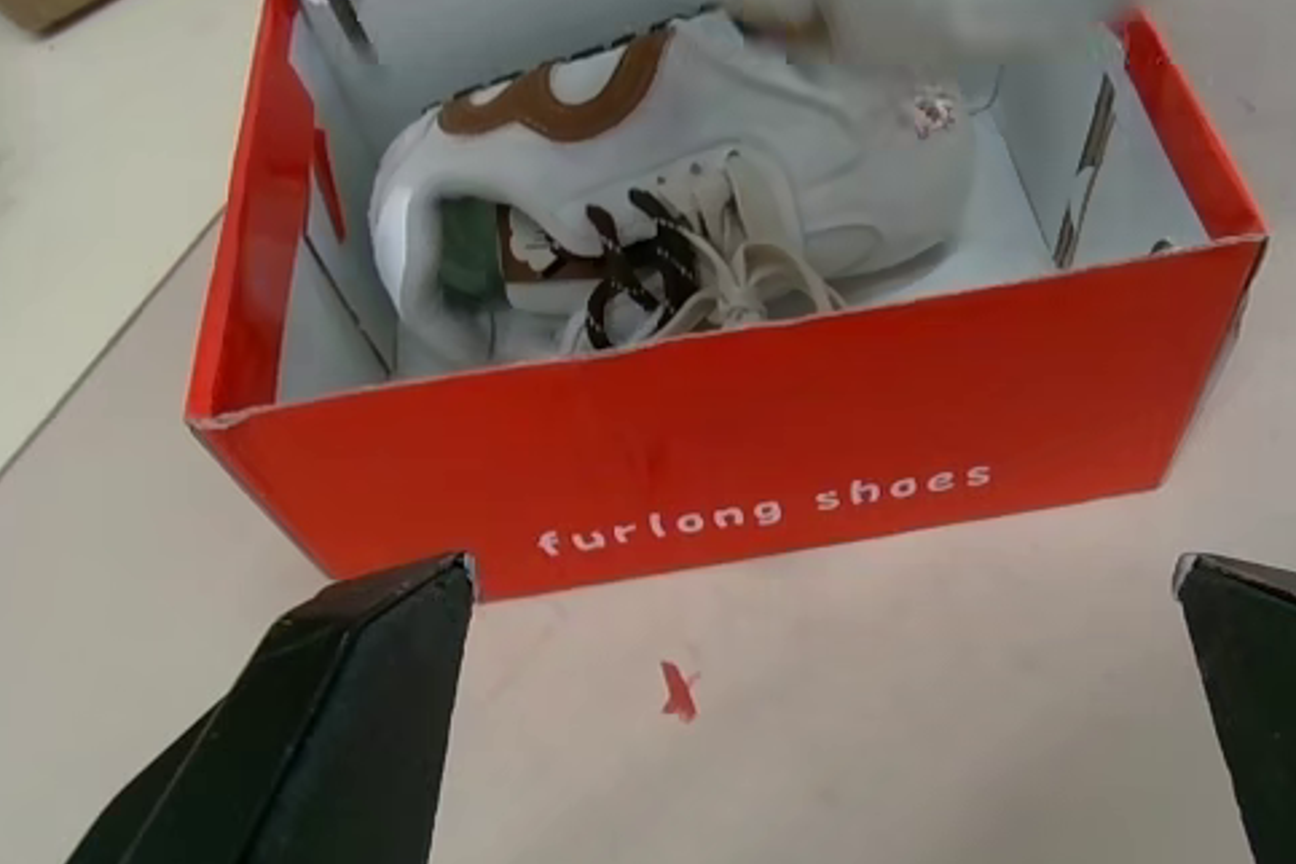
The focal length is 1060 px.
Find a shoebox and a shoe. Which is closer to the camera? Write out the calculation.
Shoebox: at (1031, 368), depth ≈ 20.6 cm
Shoe: at (859, 162), depth ≈ 26.3 cm
Comparison: 20.6 < 26.3
Closer to the camera: shoebox
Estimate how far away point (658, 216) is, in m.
0.26
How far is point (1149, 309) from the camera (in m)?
0.20
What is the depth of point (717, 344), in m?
0.19
